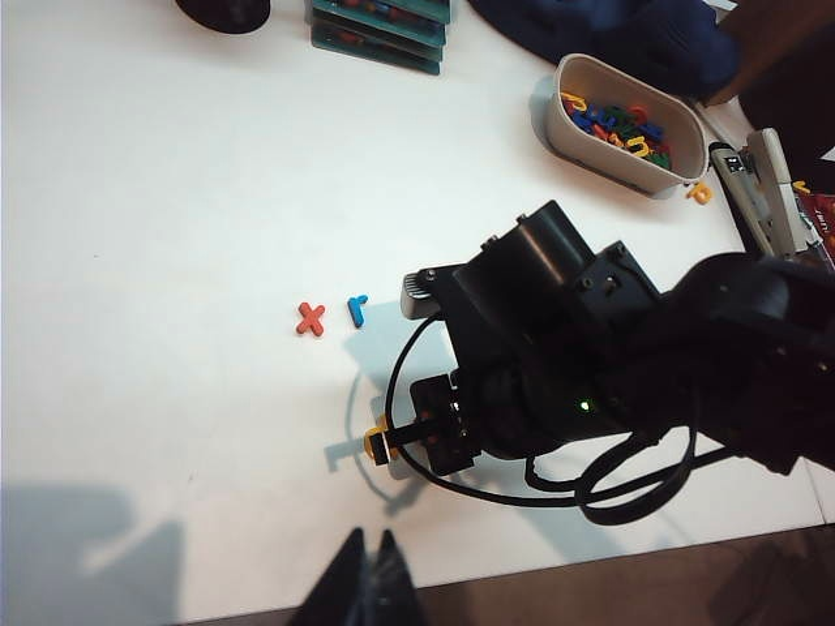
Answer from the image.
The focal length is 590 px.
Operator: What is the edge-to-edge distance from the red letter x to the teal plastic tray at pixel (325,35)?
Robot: 267 mm
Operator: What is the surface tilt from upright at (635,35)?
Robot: 17°
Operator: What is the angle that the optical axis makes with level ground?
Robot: 59°
